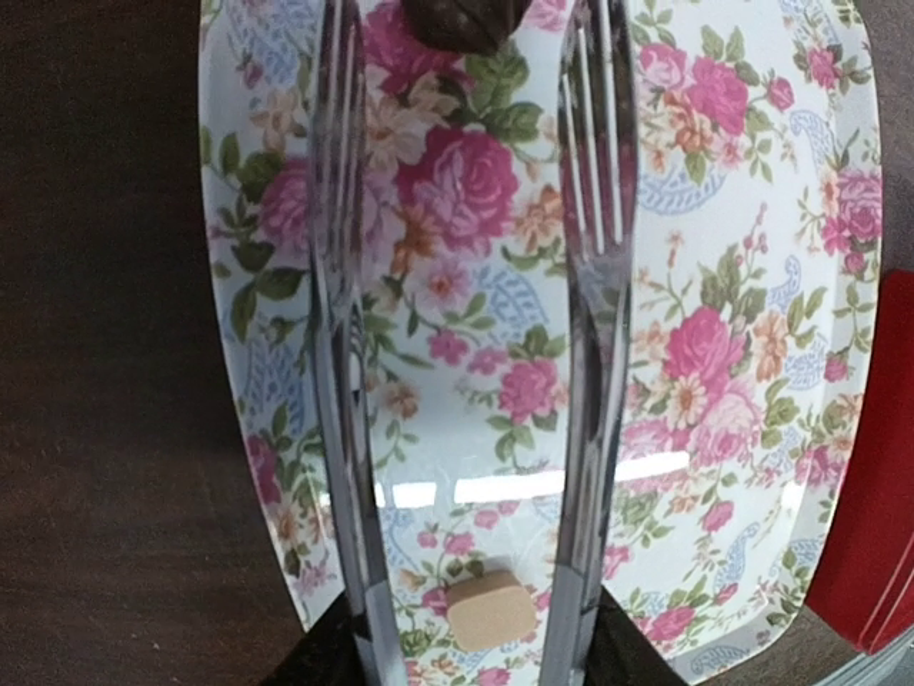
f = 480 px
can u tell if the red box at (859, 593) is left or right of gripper right
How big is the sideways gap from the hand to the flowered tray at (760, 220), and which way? 3.6 inches to the right
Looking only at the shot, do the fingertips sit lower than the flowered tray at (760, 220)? yes
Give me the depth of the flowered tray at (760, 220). roughly 5.2 inches
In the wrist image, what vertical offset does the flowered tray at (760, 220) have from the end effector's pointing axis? 2.9 inches up
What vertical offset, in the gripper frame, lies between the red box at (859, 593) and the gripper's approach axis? 3.1 inches down
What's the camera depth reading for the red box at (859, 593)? roughly 6.1 inches
